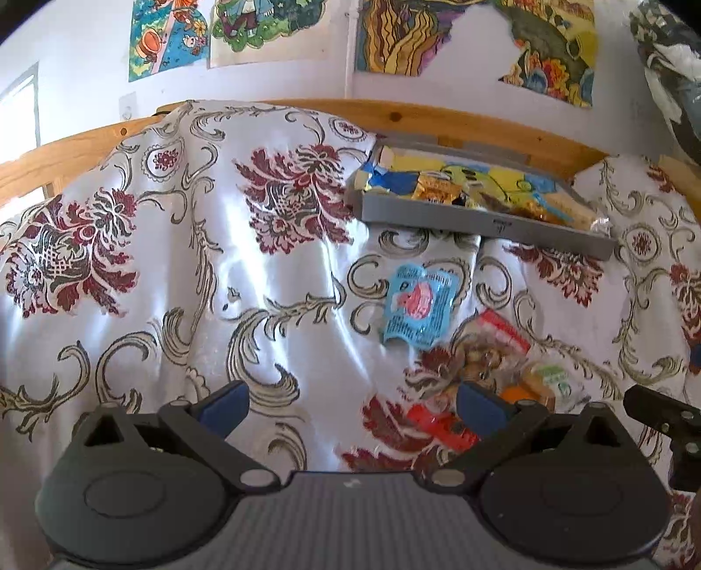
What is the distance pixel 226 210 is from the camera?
28.3 cm

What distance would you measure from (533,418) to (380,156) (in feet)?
1.71

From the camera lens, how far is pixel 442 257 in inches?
14.05

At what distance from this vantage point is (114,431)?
0.07 meters

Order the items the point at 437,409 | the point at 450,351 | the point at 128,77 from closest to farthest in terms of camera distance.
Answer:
the point at 437,409, the point at 450,351, the point at 128,77

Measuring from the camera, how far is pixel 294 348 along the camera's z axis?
247 millimetres

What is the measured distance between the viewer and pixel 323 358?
0.806 ft

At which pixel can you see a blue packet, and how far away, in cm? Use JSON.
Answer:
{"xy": [419, 303], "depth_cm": 29.4}

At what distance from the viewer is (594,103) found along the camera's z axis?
47.4cm

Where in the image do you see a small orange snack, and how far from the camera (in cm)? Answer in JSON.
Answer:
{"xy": [532, 388], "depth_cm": 22.5}

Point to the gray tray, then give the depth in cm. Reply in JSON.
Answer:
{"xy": [482, 219], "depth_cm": 35.0}

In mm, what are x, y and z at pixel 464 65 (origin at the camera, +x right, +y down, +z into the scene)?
(221, -477, 492)

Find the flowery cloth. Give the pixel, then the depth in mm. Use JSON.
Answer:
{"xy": [175, 272], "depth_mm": 266}

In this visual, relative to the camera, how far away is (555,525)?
0.04 m

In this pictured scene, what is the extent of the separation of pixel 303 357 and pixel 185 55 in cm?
72.7

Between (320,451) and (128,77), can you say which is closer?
(320,451)

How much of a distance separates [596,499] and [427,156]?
0.59 meters

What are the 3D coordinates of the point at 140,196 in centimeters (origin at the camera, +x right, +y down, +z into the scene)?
(-23.6, -12.0, 28.9)

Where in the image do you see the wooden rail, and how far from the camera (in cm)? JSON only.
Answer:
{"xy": [438, 121], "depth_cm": 51.1}

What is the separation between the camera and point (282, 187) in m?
0.36

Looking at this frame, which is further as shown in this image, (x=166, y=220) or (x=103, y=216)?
(x=166, y=220)

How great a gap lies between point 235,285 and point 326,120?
32.7 centimetres
